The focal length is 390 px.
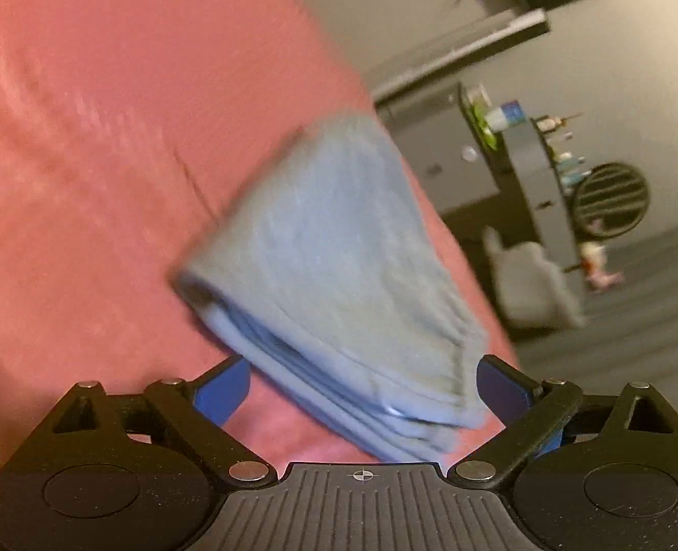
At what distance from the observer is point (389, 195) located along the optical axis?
373mm

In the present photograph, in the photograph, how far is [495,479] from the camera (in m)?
0.060

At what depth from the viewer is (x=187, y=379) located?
0.215 m

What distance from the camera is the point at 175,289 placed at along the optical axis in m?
0.226

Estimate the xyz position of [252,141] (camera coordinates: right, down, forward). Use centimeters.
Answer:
(-7.7, -11.7, 31.9)

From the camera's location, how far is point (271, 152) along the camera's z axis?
1.112 ft

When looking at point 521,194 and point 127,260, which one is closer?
point 127,260

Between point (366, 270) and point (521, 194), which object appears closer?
point (366, 270)

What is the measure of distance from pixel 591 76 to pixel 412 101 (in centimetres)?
87.5

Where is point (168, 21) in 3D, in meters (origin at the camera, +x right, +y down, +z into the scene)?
(-0.154, -0.220, 0.259)

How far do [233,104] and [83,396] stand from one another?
0.293m

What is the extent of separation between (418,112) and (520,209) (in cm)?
60.9

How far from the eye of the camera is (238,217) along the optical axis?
237mm

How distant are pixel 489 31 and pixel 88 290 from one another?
165.3 centimetres

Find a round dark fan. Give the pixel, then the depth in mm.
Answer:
(610, 199), 1618 mm

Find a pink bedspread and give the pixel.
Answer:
(76, 132)

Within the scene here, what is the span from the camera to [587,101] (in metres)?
1.383

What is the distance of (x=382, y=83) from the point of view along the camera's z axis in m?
1.520

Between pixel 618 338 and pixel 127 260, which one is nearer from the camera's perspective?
pixel 127 260

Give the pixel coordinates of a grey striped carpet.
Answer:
(670,328)
